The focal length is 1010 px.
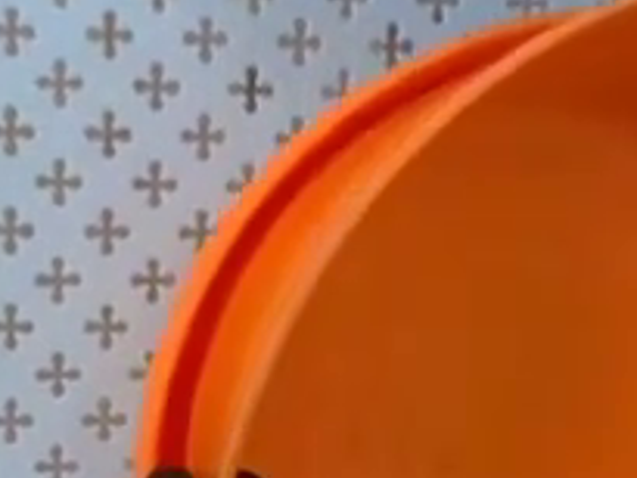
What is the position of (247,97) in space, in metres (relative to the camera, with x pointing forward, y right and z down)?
(0.162, -0.012, -0.022)

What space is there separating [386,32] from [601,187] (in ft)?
0.138

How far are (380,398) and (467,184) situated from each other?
3.1cm

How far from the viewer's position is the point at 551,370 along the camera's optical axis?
15.5 centimetres

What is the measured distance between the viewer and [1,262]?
0.152 meters

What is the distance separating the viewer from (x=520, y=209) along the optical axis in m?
0.147

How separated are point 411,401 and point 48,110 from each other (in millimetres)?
70

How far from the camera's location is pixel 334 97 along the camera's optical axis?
6.53 inches

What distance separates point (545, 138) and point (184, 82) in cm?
5.4

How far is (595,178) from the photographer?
15.0cm

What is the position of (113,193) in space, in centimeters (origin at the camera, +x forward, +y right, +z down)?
(15.7, -3.2, -0.7)

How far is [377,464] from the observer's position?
0.475ft

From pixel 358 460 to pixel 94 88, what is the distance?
69 millimetres

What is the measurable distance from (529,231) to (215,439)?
0.210 ft

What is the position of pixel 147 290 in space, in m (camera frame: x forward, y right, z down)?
(0.159, -0.027, 0.008)

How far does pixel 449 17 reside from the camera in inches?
6.76

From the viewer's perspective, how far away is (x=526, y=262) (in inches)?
5.91

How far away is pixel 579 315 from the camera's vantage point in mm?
156
